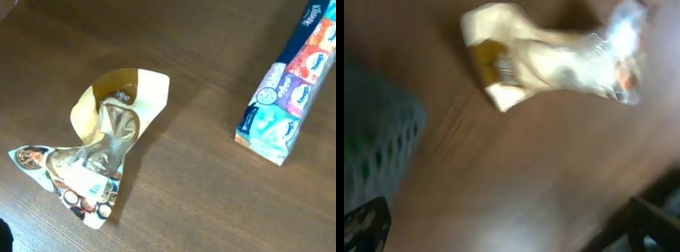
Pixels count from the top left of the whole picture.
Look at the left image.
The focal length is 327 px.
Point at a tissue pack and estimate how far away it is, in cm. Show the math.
Pixel: (300, 75)
Opposite edges: (276, 62), (320, 83)
Span in pixels = sqrt((320 - 276)^2 + (83 - 62)^2) = 49 px
Real span: about 6.5 cm
Distance = focal length * real span / span in pixels = 327 * 6.5 / 49 = 43.4 cm
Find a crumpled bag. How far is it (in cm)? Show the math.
Pixel: (103, 151)
Opposite edges: (52, 192), (154, 73)
Span in pixels = sqrt((154 - 52)^2 + (192 - 73)^2) = 157 px
Real span: about 20.1 cm
Distance = focal length * real span / span in pixels = 327 * 20.1 / 157 = 41.9 cm
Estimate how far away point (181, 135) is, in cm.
46.5
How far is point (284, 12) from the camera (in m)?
0.538
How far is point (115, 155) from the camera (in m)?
0.435
